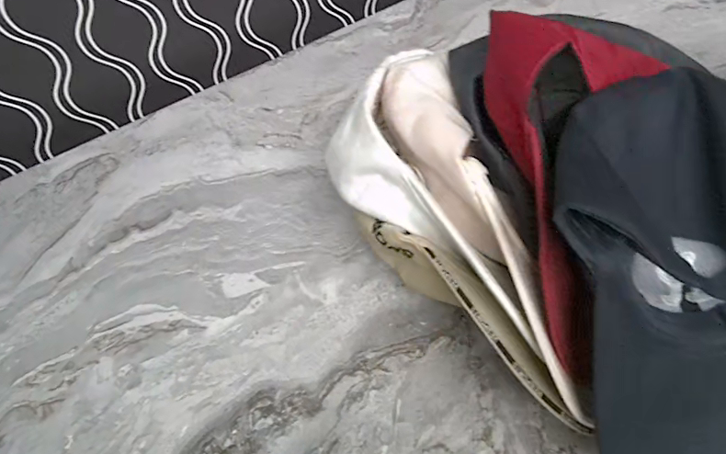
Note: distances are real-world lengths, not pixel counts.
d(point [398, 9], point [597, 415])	462 mm
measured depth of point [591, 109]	305 mm
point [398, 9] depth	634 mm
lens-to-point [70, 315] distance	515 mm
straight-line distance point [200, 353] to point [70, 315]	110 mm
